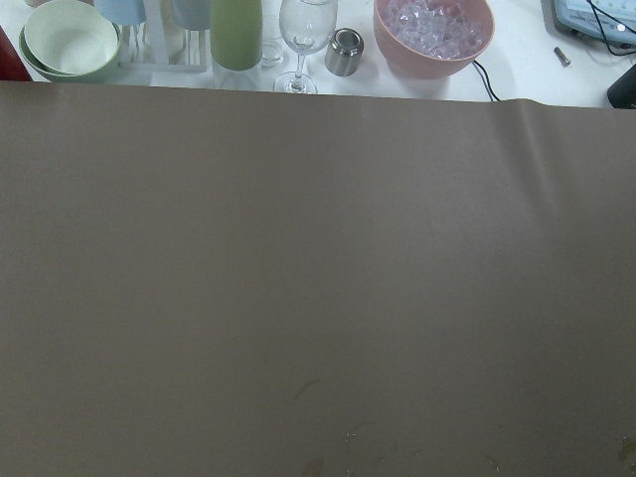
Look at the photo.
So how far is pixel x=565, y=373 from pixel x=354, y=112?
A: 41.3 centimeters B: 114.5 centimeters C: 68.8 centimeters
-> A
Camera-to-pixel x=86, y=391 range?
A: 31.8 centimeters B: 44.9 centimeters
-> B
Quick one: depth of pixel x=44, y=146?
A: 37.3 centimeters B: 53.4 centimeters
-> B
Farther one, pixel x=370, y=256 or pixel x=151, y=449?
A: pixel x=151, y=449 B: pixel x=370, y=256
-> B
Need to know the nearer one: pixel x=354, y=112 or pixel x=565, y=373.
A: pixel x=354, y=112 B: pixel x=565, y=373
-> B
